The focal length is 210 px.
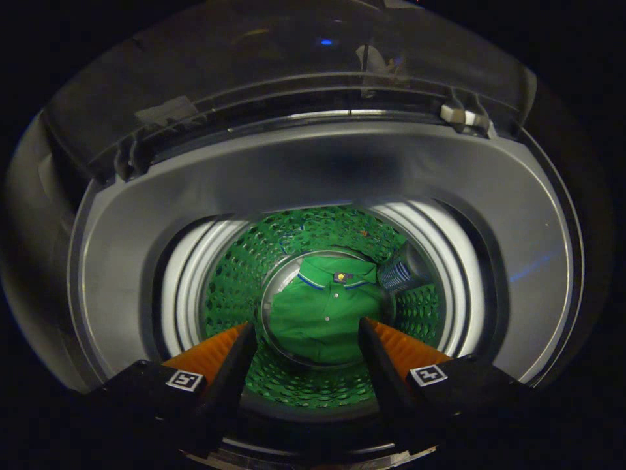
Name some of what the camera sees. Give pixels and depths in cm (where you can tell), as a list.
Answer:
- green polo shirt (323, 307): 28.0 cm
- transparent lid (274, 72)
- perforated drum (248, 261)
- washing machine (300, 176)

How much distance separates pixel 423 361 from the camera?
7.8 cm

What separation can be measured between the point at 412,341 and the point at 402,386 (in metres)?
0.046

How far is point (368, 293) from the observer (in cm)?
28.2

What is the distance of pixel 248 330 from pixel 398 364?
3.99 inches

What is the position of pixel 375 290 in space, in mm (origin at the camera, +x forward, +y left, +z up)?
(282, -88, -88)

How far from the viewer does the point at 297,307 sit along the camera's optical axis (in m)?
0.283

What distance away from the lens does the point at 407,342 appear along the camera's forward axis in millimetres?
101

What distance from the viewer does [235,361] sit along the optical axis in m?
0.090

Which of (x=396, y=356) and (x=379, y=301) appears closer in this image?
(x=396, y=356)

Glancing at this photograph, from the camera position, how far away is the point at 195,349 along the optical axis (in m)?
0.092

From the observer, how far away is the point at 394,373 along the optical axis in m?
0.071

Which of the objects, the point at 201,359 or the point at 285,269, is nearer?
the point at 201,359

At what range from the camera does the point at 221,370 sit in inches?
2.99

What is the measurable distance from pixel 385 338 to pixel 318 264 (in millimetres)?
187

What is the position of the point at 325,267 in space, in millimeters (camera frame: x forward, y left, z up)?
(292, -17, -52)

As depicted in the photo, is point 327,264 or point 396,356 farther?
point 327,264
